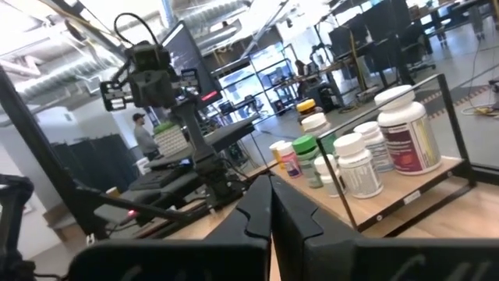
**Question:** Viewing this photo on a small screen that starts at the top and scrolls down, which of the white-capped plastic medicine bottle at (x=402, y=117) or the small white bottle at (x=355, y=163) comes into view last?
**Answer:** The small white bottle

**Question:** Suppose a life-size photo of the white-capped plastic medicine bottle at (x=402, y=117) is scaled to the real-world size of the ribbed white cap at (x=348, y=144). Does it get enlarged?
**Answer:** No

